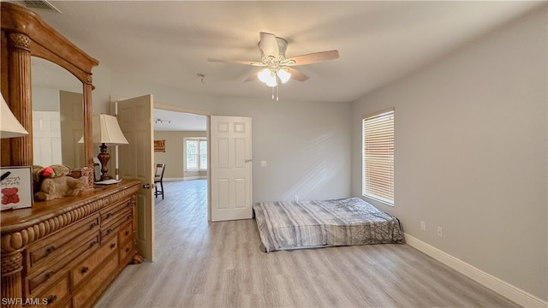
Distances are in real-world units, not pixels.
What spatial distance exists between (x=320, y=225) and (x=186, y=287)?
1753 millimetres

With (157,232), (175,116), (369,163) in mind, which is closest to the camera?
(157,232)

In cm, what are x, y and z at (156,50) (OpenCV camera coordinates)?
(-123, -109, 221)

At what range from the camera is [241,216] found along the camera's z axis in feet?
13.1

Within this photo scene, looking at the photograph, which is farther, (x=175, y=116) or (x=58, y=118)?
(x=175, y=116)

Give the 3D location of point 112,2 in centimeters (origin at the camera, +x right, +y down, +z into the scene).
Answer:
(-115, -108, 152)

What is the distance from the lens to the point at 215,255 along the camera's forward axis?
264cm

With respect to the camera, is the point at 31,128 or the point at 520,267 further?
the point at 520,267

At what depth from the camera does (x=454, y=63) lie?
2.31 m

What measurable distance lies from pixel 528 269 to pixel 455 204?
710mm

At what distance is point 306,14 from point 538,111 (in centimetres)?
197

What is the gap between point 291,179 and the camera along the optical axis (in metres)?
4.43

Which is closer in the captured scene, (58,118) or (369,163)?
(58,118)

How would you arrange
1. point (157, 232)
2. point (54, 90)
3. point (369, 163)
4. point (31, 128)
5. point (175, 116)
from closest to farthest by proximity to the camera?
point (31, 128), point (54, 90), point (157, 232), point (369, 163), point (175, 116)

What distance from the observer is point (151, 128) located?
7.75 feet

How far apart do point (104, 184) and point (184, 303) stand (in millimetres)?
1380

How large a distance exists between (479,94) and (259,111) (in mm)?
3206

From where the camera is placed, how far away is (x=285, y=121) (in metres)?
4.40

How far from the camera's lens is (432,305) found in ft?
5.81

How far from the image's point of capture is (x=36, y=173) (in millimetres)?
1520

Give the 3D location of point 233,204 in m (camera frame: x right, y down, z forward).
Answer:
(-0.76, 0.94, 3.98)

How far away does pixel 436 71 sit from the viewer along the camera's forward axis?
2.53 meters

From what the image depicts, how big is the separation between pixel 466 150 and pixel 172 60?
11.0 ft
